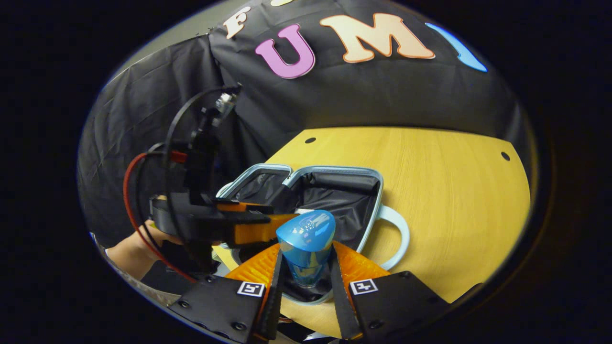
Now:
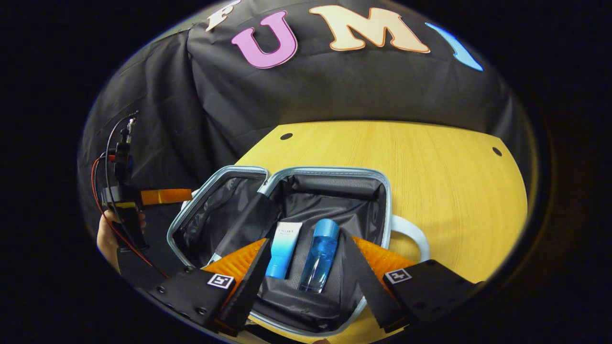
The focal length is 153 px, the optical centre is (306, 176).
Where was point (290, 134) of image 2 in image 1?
[314, 139]
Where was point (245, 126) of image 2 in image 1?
[274, 130]
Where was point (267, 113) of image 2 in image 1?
[294, 119]
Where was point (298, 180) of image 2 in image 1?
[315, 176]
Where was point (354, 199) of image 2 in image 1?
[357, 193]
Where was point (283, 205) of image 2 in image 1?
[301, 196]
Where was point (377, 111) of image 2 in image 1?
[391, 117]
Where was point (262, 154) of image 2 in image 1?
[288, 154]
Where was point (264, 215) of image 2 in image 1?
[284, 203]
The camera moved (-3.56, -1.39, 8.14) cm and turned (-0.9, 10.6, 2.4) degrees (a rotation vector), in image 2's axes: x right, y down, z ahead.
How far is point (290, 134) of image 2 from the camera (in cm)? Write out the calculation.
Match in image 1: (314, 139)
Lens distortion: too large to triangulate
Estimated depth ≈ 64.5 cm
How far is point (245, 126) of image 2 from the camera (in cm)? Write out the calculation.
Match in image 1: (274, 130)
Lens distortion: too large to triangulate
Estimated depth ≈ 77.2 cm
